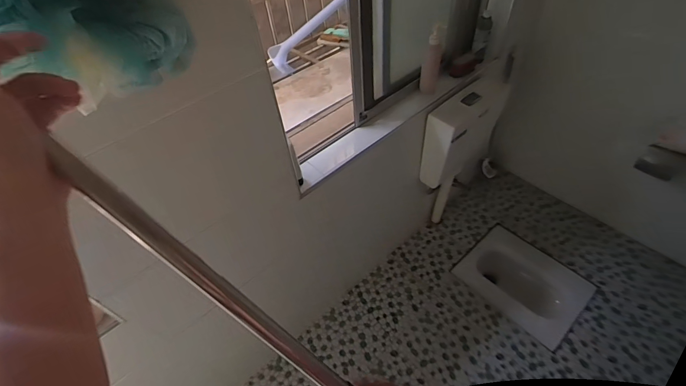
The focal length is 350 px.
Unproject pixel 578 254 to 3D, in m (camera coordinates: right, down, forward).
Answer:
(1.183, 0.310, 1.745)

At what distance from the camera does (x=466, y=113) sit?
1.331m

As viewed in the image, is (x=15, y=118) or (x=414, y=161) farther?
(x=414, y=161)

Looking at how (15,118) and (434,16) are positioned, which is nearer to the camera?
(15,118)

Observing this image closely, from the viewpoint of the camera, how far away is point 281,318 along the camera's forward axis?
154.8 cm

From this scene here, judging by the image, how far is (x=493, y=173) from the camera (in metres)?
2.015

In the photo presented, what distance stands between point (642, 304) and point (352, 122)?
61.40 inches

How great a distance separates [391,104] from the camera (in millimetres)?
1291

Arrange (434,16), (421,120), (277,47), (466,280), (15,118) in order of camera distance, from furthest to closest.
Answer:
(466,280)
(277,47)
(421,120)
(434,16)
(15,118)

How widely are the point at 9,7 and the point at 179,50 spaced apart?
18.8 cm

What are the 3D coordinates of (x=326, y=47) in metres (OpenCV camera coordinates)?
(-0.082, -0.750, 1.775)

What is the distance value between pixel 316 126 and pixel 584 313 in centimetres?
144.5

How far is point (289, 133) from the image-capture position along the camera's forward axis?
132.2 cm

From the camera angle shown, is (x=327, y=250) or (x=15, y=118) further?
(x=327, y=250)

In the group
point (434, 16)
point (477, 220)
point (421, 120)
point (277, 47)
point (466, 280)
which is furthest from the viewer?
point (477, 220)

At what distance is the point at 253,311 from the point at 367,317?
1.396m

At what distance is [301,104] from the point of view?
1391 millimetres

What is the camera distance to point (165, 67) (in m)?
0.513

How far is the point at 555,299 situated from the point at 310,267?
121.2 cm

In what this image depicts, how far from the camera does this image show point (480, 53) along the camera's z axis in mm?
1385

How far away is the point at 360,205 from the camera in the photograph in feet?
5.870

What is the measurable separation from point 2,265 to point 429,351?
1.532 m

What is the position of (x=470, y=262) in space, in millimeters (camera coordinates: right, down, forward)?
(652, 357, 1779)
